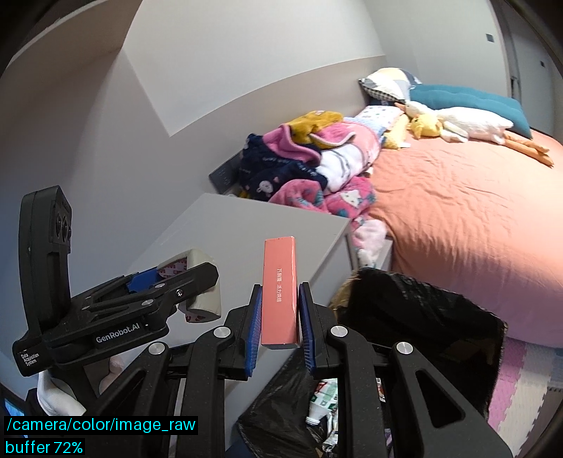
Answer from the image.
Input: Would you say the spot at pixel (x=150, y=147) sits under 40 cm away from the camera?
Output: Nope.
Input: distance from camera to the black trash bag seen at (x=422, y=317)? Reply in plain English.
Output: From the lens, the black trash bag seen at (x=422, y=317) is about 30.7 cm away.
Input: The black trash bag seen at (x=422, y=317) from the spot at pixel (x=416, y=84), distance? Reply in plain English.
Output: The distance of the black trash bag seen at (x=422, y=317) from the spot at pixel (x=416, y=84) is about 194.7 cm.
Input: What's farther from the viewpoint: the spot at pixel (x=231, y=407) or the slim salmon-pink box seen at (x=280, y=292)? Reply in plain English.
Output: For the spot at pixel (x=231, y=407) versus the slim salmon-pink box seen at (x=280, y=292), the deeper object is the spot at pixel (x=231, y=407).
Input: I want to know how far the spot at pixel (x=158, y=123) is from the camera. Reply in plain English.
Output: The range from the camera to the spot at pixel (x=158, y=123) is 48.2 cm.
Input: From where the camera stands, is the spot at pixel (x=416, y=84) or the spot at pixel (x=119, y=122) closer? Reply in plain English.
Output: Between the spot at pixel (x=416, y=84) and the spot at pixel (x=119, y=122), the one closer to the camera is the spot at pixel (x=119, y=122).
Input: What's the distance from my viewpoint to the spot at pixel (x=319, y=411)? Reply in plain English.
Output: Looking through the camera, the spot at pixel (x=319, y=411) is about 34.7 cm away.
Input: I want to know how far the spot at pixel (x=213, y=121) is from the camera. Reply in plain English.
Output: In camera coordinates, the spot at pixel (x=213, y=121) has a depth of 60.9 cm.
